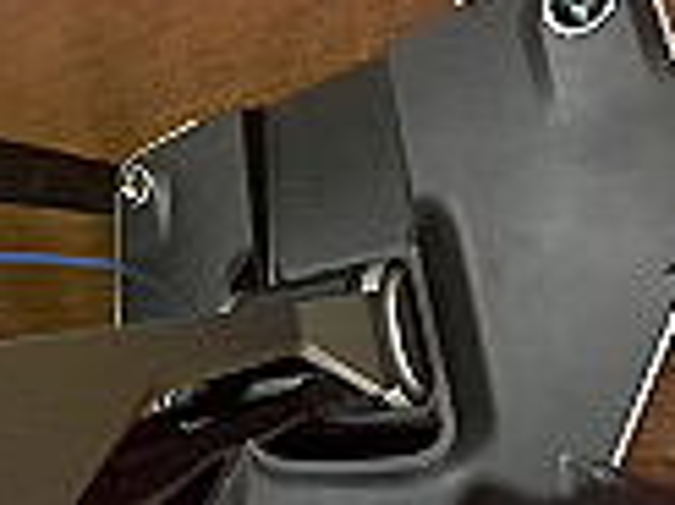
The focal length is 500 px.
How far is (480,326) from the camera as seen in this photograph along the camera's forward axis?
1.375 ft

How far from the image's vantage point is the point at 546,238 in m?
0.41

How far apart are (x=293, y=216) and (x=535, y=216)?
270mm

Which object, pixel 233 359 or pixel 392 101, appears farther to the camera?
pixel 392 101

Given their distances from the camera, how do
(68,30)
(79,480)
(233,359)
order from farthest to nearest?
(68,30), (233,359), (79,480)

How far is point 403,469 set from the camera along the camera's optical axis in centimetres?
41.8

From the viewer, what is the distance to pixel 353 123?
562 mm

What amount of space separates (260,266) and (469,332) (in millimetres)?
248

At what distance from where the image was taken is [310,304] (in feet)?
1.08

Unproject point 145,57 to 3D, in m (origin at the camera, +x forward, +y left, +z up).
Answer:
(0.926, 0.357, 0.363)

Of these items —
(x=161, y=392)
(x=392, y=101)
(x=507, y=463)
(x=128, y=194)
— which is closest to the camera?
(x=161, y=392)

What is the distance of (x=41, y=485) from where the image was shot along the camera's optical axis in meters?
0.15

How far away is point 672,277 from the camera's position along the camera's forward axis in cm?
36.3

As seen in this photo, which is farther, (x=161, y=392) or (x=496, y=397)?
(x=496, y=397)

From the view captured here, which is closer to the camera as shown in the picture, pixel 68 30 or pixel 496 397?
pixel 496 397

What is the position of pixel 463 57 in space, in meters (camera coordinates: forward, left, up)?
(0.463, -0.119, 0.183)

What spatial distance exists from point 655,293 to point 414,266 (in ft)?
0.60

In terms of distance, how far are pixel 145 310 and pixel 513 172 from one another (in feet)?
1.53

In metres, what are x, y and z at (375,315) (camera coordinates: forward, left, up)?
(0.384, -0.030, -0.049)

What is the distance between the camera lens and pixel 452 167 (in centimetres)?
45.4

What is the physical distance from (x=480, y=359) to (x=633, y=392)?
0.370 ft

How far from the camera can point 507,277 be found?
0.42 meters

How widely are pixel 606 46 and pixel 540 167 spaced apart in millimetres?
111
